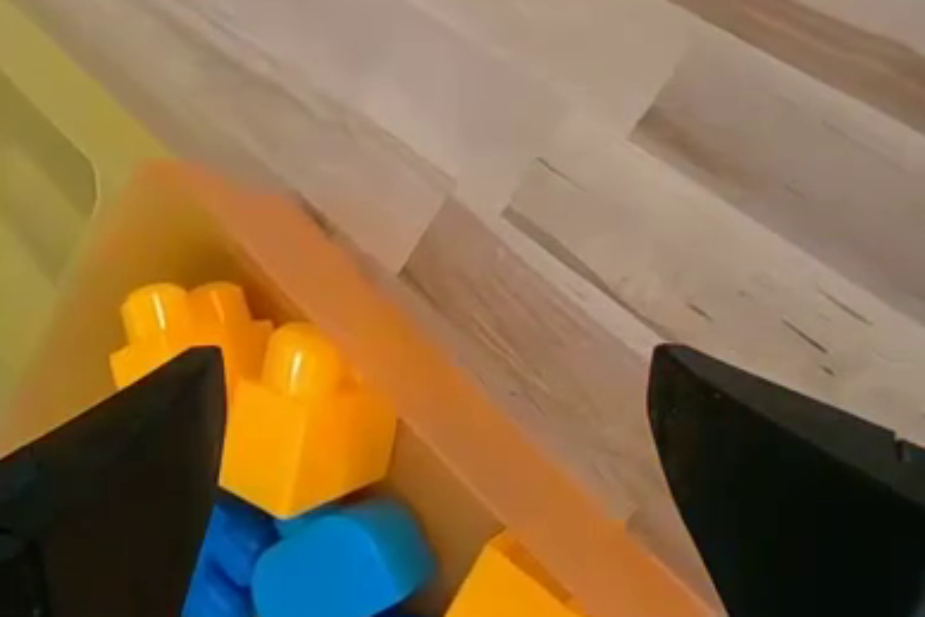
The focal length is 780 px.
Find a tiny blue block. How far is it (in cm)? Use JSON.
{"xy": [354, 563], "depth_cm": 26.2}
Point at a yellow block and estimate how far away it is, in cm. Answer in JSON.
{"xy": [313, 422], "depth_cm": 24.3}
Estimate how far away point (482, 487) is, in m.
0.232
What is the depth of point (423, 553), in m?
0.275
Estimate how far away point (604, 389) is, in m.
0.259
